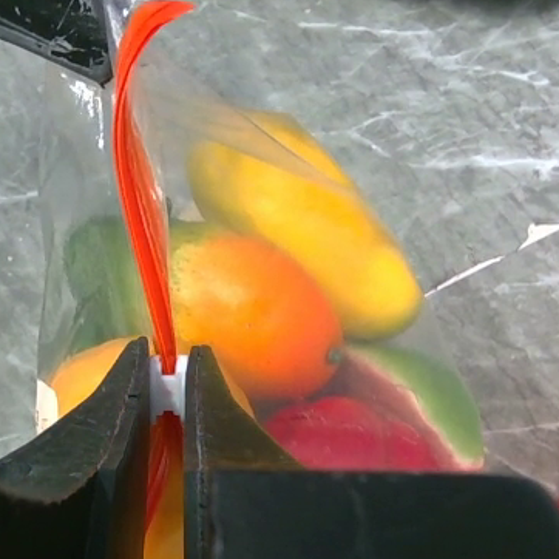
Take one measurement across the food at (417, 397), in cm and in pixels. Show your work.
Real size: about 5.0 cm
Opposite edges: (347, 349), (482, 442)
Apparent size = sqrt((482 - 347)^2 + (442 - 349)^2) = 164 px
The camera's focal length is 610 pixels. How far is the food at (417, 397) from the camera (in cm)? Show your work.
Distance from the camera = focal length * real size / apparent size = 610 * 5.0 / 164 = 18.6 cm
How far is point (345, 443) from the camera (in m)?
0.174
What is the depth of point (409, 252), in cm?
35.4
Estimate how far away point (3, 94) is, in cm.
45.0
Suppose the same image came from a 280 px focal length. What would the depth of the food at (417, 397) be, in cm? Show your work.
Distance from the camera = focal length * real size / apparent size = 280 * 5.0 / 164 = 8.5 cm
